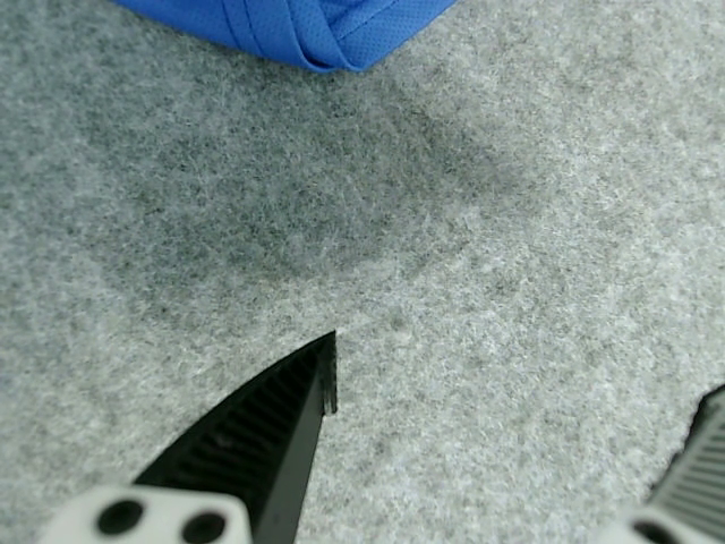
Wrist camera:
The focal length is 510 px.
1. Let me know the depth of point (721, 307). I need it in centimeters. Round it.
Approximately 19cm
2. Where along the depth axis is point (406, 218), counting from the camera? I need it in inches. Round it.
Approximately 6in
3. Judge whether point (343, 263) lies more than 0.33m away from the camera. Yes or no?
No
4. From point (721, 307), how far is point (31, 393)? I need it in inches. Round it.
Approximately 9in
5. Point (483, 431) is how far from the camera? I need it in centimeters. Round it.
Approximately 16cm
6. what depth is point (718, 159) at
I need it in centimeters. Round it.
Approximately 19cm
